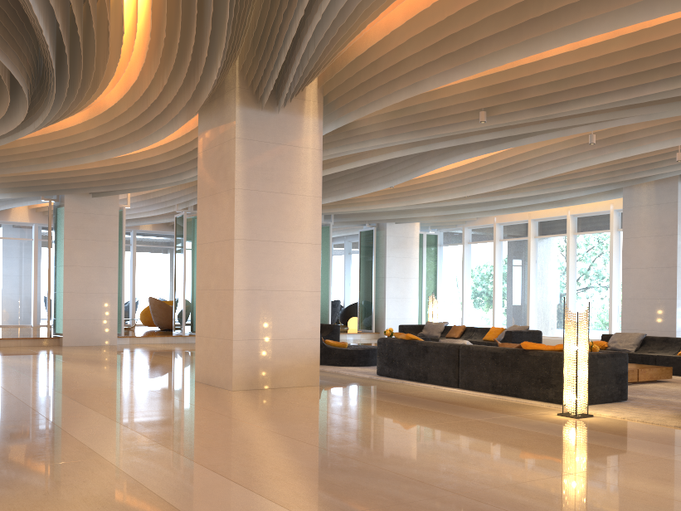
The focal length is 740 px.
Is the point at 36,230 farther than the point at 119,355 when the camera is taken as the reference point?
Yes

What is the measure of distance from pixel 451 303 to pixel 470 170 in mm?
8856

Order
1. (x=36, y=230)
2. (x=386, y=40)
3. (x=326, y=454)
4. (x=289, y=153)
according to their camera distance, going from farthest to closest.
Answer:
(x=36, y=230), (x=289, y=153), (x=386, y=40), (x=326, y=454)

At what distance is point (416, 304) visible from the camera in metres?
22.7

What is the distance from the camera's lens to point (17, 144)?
533 inches

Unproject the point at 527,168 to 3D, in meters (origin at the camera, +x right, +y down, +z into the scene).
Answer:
(3.58, -1.65, 14.08)

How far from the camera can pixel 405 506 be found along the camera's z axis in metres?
3.94

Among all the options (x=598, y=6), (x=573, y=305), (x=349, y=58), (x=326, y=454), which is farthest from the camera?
(x=573, y=305)

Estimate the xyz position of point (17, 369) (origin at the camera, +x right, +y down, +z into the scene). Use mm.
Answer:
(-5027, 1777, 11469)

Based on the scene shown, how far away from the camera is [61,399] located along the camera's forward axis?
8112 millimetres

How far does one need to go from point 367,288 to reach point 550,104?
13.9 m

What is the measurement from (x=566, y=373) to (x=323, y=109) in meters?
5.09

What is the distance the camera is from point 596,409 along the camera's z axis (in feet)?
25.0

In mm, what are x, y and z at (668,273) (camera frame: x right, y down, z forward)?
(6377, 346, 14175)

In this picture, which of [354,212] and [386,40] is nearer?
[386,40]

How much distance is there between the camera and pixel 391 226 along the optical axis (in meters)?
22.3

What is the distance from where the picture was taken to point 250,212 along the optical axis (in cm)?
927

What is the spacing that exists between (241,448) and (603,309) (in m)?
15.1

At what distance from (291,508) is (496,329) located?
40.3ft

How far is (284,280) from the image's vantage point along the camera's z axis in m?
9.47

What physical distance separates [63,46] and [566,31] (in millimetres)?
6233

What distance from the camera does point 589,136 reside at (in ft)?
35.9

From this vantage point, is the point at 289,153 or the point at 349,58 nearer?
the point at 349,58
